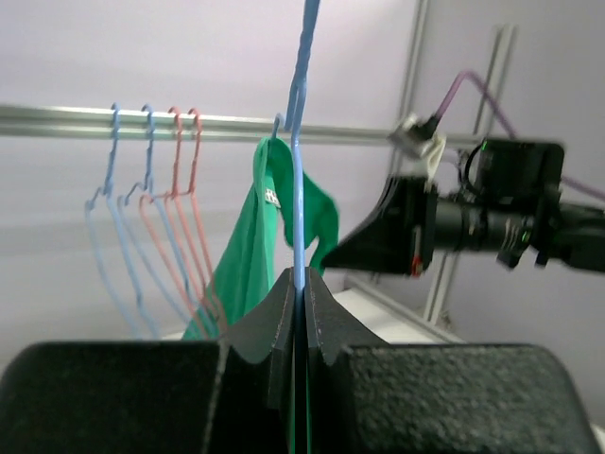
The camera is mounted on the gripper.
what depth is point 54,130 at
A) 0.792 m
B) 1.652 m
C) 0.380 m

C

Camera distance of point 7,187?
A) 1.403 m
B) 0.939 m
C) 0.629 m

C

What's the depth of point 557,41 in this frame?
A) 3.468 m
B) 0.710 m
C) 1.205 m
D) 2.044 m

B

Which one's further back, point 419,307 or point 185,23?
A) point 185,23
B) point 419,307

B

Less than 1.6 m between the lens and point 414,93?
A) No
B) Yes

B

